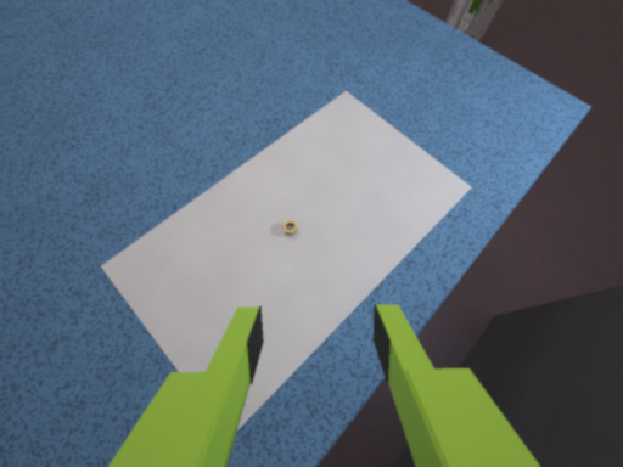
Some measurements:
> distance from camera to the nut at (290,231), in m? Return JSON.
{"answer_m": 0.360}
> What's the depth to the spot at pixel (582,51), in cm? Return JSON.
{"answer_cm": 165.5}
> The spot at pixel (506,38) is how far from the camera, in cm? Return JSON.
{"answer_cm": 167.3}
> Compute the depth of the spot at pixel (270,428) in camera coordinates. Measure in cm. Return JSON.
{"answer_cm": 29.0}
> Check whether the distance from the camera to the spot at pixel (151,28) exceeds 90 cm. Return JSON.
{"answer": false}
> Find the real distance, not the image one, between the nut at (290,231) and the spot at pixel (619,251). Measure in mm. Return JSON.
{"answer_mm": 1496}
